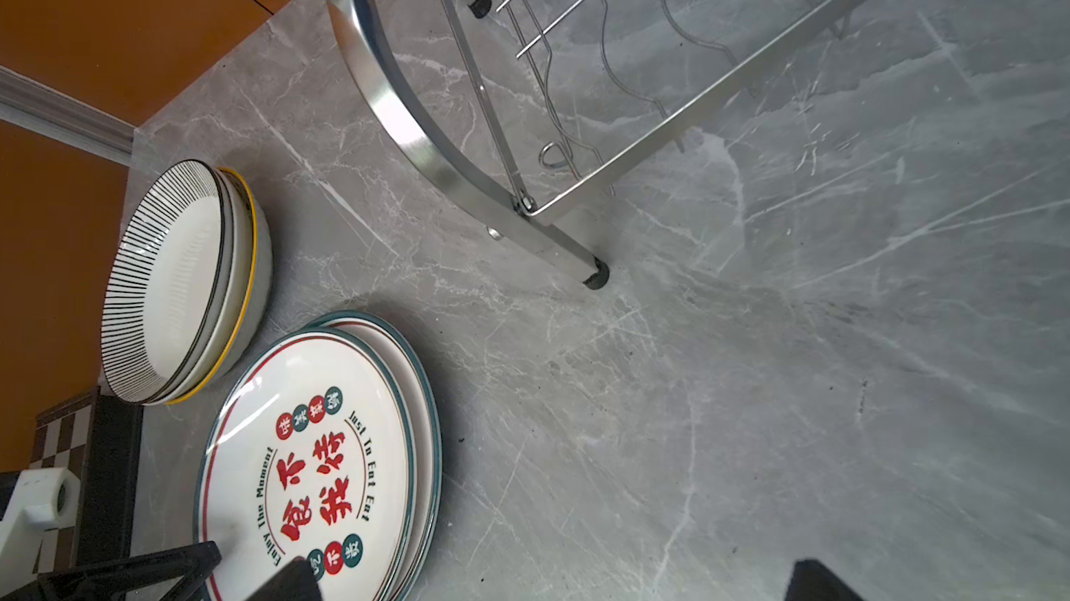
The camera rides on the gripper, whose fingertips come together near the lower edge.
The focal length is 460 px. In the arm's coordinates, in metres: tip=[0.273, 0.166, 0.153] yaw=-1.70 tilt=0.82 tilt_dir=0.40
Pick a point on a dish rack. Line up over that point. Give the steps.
Dish rack: pixel (398, 107)
Going straight down, the gripper lands at: (710, 503)
Offset right in the picture ≈ -0.065 m
Offset up in the picture ≈ 0.128 m
Picture right, in the arm's axes = (cos(yaw), sin(yaw)) = (cos(-1.70), sin(-1.70)) = (-0.129, -0.992)
Picture up, in the arm's axes = (-sin(yaw), cos(yaw)) = (0.992, -0.129)
Move = offset right * picture right + offset up * picture up = -0.065 * (-0.129, -0.992) + 0.128 * (0.992, -0.129) = (0.135, 0.048) m
New position = tip + move = (0.273, 0.166) + (0.135, 0.048) = (0.408, 0.214) m
Distance to move = sqrt(0.135^2 + 0.048^2) = 0.143 m
Lined up already (within 0.02 m)? 0.143 >= 0.02, so no
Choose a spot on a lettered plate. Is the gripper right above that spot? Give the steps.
Lettered plate: pixel (307, 474)
Going straight down, the gripper lands at: (710, 503)
Offset right in the picture ≈ -0.274 m
Offset up in the picture ≈ 0.001 m
Picture right, in the arm's axes = (cos(yaw), sin(yaw)) = (cos(-1.70), sin(-1.70)) = (-0.129, -0.992)
Picture up, in the arm's axes = (-sin(yaw), cos(yaw)) = (0.992, -0.129)
Move = offset right * picture right + offset up * picture up = -0.274 * (-0.129, -0.992) + 0.001 * (0.992, -0.129) = (0.036, 0.272) m
New position = tip + move = (0.273, 0.166) + (0.036, 0.272) = (0.309, 0.438) m
Distance to move = sqrt(0.036^2 + 0.272^2) = 0.274 m
Lined up (within 0.02 m)? 0.274 >= 0.02, so no
